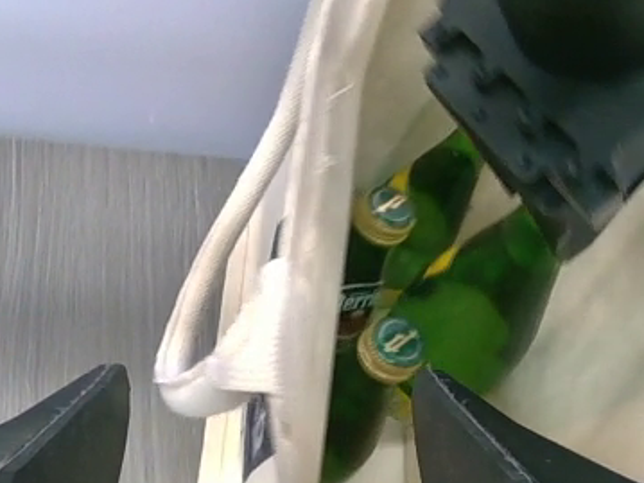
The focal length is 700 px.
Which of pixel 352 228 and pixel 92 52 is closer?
pixel 352 228

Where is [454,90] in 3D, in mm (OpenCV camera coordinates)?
(37, -42, 202)

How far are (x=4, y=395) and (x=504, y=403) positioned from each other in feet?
0.96

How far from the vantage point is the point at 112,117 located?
0.53 m

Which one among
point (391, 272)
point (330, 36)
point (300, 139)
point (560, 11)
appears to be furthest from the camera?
point (391, 272)

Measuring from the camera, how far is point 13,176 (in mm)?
498

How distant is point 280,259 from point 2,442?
0.10m

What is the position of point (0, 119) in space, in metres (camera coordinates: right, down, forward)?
(-0.239, -0.091, 0.517)

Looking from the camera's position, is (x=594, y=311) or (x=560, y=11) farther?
(x=594, y=311)

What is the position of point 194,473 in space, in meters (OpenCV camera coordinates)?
(-0.080, 0.144, 0.425)

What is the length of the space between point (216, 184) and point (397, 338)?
28.8 centimetres

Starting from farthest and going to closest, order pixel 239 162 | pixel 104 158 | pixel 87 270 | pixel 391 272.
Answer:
1. pixel 239 162
2. pixel 104 158
3. pixel 87 270
4. pixel 391 272

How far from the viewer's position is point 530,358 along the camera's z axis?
359 millimetres

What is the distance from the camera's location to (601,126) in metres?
0.17

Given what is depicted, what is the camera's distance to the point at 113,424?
132 mm

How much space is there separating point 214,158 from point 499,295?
0.32 m

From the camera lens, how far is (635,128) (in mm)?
171

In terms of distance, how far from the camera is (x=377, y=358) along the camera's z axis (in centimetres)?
30.1

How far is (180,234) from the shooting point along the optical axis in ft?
1.70

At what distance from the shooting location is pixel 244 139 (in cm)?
57.2

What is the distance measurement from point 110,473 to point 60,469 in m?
0.03

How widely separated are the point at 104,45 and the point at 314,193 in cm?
33.4

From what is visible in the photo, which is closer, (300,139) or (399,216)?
(300,139)
